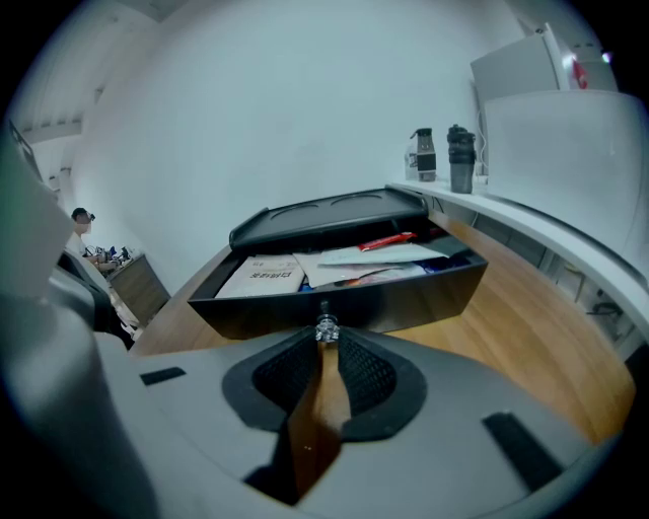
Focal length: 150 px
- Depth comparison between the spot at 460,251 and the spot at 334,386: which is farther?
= spot at 460,251
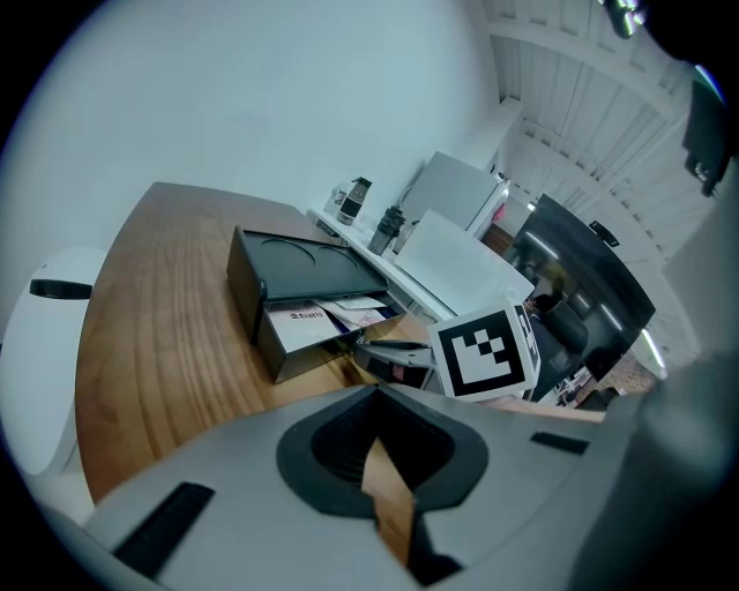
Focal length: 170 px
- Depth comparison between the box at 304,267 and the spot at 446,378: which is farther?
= box at 304,267
